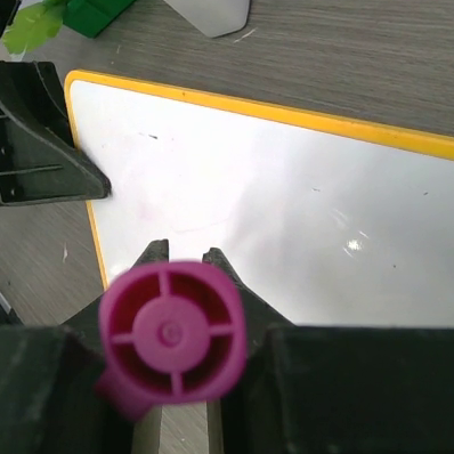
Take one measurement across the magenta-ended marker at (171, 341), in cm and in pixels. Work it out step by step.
Real size ≈ 1.6 cm
Edges: (171, 262), (171, 403)
Size in the image = 403 − 262 = 141 px
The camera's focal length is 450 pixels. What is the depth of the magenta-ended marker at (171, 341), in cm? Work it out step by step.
Distance from the camera = focal length × real size / size in the image = 450 × 1.6 / 141 = 5.1 cm
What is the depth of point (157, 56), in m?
0.470
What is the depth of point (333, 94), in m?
0.325
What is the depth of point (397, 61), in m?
0.300
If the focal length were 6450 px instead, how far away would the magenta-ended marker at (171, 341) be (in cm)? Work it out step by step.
Distance from the camera = focal length × real size / size in the image = 6450 × 1.6 / 141 = 73.2 cm
